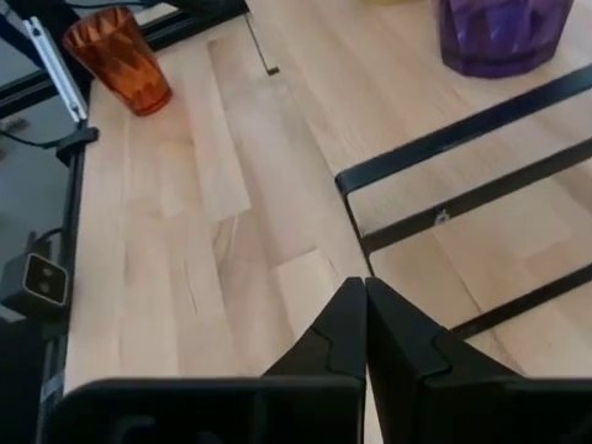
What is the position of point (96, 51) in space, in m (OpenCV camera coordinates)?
(-0.235, -0.203, 0.498)

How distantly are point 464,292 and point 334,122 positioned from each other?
0.543ft

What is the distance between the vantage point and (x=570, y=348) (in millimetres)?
244

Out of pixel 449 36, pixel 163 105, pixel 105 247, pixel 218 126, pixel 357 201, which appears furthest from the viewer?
pixel 163 105

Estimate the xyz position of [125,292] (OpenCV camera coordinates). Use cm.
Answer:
(-16.1, 6.8, 39.7)

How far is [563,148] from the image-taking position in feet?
0.527

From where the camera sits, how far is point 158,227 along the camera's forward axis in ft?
1.427

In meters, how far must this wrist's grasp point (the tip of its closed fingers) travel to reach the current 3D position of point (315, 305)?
0.221

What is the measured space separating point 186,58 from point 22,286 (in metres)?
0.416

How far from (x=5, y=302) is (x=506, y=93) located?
1.383 ft

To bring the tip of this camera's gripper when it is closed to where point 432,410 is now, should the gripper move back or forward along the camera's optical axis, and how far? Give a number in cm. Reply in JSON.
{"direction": "back", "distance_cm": 5.2}

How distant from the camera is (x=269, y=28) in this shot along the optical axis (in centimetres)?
30.1

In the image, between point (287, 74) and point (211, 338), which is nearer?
point (287, 74)

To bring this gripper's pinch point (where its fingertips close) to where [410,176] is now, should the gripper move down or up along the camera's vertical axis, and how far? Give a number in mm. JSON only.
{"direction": "up", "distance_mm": 40}

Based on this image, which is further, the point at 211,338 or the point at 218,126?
the point at 218,126

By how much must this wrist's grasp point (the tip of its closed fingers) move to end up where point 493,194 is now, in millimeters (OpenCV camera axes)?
(67, -31, 62)

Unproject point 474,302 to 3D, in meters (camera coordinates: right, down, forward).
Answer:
(0.131, 0.059, 0.281)

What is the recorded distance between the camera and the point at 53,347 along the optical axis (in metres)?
0.387

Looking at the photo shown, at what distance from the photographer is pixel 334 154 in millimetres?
203

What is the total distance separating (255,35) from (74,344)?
0.478 m

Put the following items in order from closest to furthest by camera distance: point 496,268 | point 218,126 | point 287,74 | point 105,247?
point 287,74 < point 496,268 < point 105,247 < point 218,126

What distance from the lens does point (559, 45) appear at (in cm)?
19.5

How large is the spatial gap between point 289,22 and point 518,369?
292mm

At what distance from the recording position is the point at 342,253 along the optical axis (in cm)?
34.3

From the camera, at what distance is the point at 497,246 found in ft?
0.982

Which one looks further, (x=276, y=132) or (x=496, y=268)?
(x=276, y=132)

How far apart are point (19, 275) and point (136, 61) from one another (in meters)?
0.295
